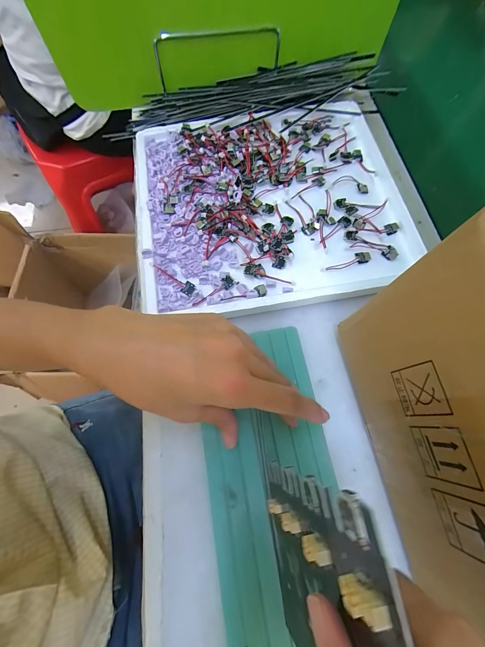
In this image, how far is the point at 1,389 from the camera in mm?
659

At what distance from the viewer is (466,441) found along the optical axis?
130 mm

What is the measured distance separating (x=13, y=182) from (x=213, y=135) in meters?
1.65

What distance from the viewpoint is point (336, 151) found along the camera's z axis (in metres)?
0.32

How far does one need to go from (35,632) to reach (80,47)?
0.54 meters

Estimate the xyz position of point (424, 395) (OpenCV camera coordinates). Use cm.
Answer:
(10.1, 4.0, 15.4)

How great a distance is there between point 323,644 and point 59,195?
1.08m

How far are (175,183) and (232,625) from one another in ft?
1.24

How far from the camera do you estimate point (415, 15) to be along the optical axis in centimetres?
56.3

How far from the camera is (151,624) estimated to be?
19.2 centimetres

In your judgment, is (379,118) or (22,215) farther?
(22,215)

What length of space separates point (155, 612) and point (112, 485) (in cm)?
18.1

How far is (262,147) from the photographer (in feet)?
1.05

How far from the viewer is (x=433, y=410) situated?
5.88 inches

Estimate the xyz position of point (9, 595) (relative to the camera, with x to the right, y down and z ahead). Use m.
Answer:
(-0.166, 0.194, 0.199)

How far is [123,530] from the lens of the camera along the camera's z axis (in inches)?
13.08

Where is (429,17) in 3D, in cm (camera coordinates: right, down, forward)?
(39.7, -64.8, 59.0)

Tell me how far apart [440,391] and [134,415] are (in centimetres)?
37.5

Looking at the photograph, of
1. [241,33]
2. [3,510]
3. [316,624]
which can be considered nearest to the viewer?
[316,624]

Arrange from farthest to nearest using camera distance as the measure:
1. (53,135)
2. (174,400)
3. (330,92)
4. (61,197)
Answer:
(61,197), (53,135), (330,92), (174,400)

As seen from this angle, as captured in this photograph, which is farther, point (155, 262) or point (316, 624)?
point (155, 262)

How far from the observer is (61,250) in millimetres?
862

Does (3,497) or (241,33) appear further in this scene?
(241,33)
